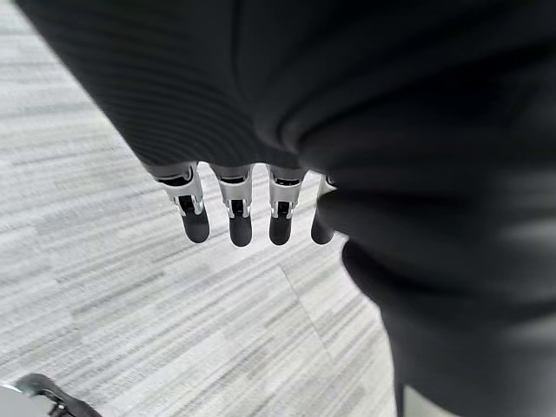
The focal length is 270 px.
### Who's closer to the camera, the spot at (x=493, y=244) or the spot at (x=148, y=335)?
spot at (x=493, y=244)

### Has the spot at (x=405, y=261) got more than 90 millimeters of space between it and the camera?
No.

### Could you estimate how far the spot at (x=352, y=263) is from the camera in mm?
87

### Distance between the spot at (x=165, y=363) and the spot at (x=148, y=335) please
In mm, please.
60

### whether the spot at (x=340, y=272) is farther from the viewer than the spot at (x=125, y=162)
Yes.

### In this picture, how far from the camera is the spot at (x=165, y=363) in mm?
503

